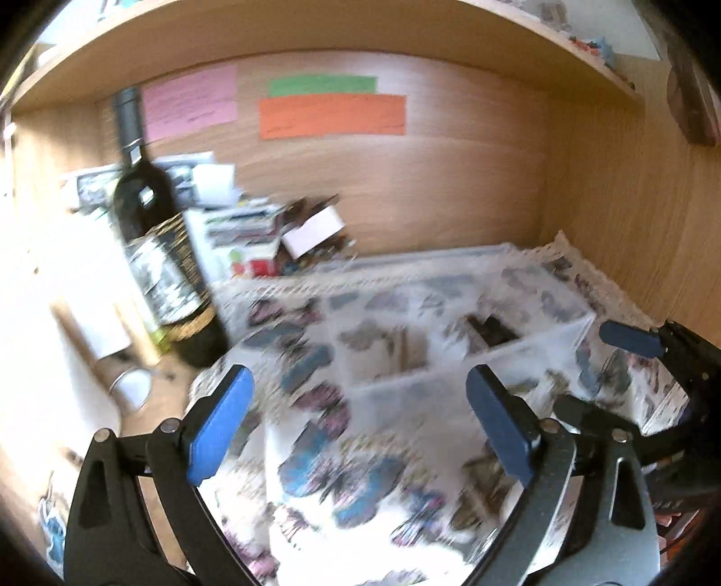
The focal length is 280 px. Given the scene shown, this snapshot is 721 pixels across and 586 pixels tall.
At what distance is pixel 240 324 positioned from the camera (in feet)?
0.995

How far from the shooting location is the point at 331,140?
339mm

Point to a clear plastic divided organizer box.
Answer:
(455, 333)

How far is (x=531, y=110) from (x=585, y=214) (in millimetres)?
213

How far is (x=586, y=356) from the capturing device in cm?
24.8

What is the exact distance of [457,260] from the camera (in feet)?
1.352

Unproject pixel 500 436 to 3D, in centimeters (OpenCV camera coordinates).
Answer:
(4.6, 4.7, 7.3)

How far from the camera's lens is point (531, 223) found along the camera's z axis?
0.489 meters

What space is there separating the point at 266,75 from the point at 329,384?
37.7 cm

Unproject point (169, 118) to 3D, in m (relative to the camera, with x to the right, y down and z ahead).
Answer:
(-0.260, -0.235, 0.252)

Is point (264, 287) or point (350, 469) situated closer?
point (350, 469)

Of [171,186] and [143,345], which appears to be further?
[143,345]

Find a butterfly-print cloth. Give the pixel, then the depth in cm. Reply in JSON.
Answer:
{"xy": [343, 478], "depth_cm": 16.8}

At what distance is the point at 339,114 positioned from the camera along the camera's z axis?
1.047 ft

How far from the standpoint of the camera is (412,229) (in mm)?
442

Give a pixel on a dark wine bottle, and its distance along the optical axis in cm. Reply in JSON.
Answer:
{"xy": [153, 225], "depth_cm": 17.1}

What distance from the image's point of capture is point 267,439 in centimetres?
19.1

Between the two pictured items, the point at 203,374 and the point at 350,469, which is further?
the point at 203,374

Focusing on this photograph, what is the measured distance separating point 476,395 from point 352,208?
35.1 centimetres

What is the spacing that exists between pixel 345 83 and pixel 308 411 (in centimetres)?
38.9
